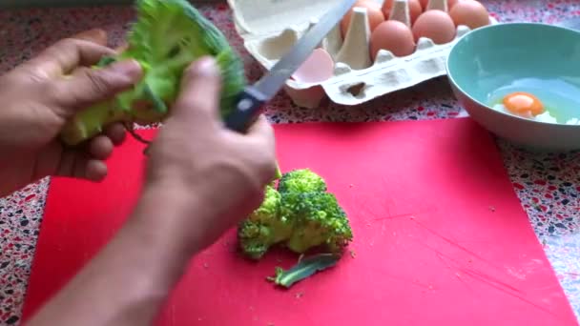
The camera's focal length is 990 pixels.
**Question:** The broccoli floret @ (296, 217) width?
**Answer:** 3.5 in

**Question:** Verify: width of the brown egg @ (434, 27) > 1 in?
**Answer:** Yes

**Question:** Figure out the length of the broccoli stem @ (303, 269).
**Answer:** 2.4 in

